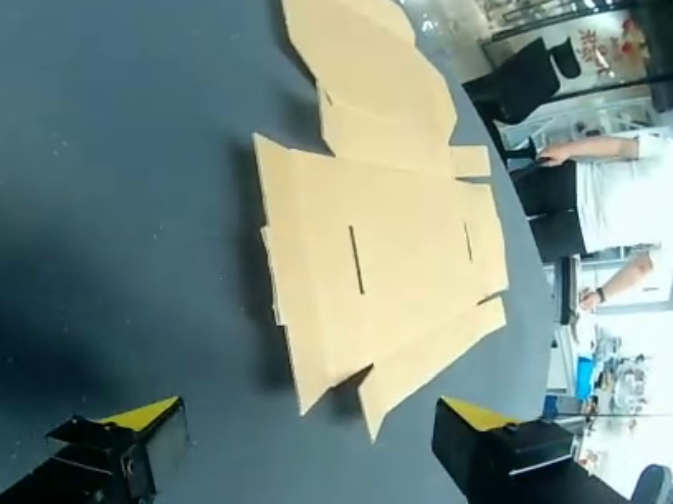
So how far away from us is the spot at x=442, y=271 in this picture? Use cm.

The distance from the camera to the spot at x=442, y=271 is 31 centimeters.

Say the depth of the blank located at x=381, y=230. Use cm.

The blank located at x=381, y=230 is at a depth of 25 centimeters.

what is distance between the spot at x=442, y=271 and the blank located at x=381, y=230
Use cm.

The segment joining the spot at x=442, y=271 and the blank located at x=381, y=230 has a length of 10 centimeters.

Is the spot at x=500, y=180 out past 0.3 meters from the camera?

yes

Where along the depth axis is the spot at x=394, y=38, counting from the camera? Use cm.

Along the camera's viewing axis, the spot at x=394, y=38 is 33 centimeters out.

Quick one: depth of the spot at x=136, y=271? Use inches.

The spot at x=136, y=271 is at a depth of 5 inches.

